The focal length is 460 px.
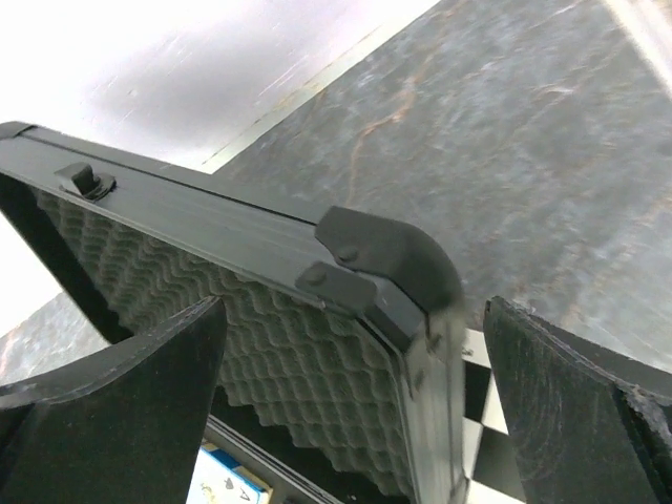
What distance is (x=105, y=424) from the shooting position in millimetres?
81

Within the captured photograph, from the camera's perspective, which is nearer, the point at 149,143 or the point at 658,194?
the point at 658,194

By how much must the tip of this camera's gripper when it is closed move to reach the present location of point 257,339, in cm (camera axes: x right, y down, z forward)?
(-4.8, 3.1, 10.1)

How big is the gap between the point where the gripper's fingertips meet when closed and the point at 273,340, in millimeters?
100

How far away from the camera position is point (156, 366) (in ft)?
0.329

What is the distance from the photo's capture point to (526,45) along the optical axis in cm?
30.0

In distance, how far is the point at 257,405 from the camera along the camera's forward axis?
32.4 centimetres

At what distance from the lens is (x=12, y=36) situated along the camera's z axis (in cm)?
29.9

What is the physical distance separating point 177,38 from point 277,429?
28.9cm

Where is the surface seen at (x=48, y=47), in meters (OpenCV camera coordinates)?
(-0.192, -0.137, 0.312)

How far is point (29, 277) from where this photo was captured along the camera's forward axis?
23.76 inches

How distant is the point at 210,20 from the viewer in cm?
32.8

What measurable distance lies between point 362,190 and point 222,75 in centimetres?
15.2

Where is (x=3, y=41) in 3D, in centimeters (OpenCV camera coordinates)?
(-21.3, -13.5, 30.0)

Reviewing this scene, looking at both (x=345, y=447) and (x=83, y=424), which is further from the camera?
(x=345, y=447)

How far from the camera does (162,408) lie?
0.337 feet

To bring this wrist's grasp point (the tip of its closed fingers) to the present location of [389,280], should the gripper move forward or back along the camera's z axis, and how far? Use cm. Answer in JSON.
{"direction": "back", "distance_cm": 2.0}

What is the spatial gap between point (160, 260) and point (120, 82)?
169 millimetres

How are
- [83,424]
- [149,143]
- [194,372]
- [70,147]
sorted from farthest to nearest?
[149,143], [70,147], [194,372], [83,424]

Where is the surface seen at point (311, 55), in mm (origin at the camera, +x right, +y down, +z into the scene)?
(-20, -166, 384)

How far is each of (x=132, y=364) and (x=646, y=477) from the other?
0.091 metres

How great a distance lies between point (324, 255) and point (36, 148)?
0.682ft

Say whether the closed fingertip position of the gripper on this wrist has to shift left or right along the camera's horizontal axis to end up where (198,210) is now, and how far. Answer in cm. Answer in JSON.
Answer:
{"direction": "left", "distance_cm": 5.9}

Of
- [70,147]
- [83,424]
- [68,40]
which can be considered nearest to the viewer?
[83,424]

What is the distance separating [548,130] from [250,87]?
0.818 ft

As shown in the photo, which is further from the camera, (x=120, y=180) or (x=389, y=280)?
(x=120, y=180)

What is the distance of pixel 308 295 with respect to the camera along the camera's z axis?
0.134m
